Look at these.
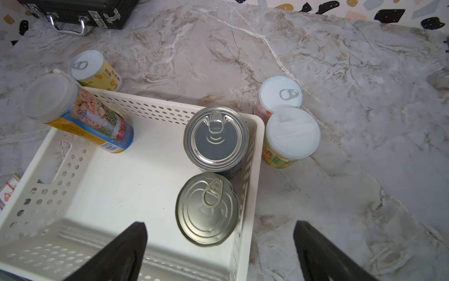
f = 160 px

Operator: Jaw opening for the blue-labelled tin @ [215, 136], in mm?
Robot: The real-world width of the blue-labelled tin @ [215, 136] is close to 86 mm.
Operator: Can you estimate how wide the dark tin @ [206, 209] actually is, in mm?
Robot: The real-world width of the dark tin @ [206, 209] is close to 73 mm.
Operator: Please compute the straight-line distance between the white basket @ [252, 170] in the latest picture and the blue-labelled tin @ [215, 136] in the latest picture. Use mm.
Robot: The distance separating the white basket @ [252, 170] in the latest picture and the blue-labelled tin @ [215, 136] in the latest picture is roughly 67 mm.
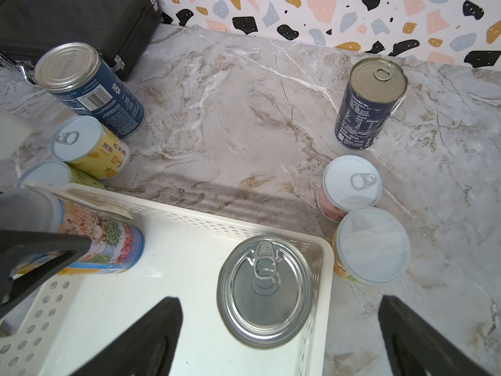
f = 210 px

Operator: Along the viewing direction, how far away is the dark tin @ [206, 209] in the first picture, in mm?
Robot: The depth at the dark tin @ [206, 209] in the first picture is 180 mm.
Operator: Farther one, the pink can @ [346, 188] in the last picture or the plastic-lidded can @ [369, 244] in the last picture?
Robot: Of the pink can @ [346, 188] in the last picture and the plastic-lidded can @ [369, 244] in the last picture, the one sitting further away is the pink can.
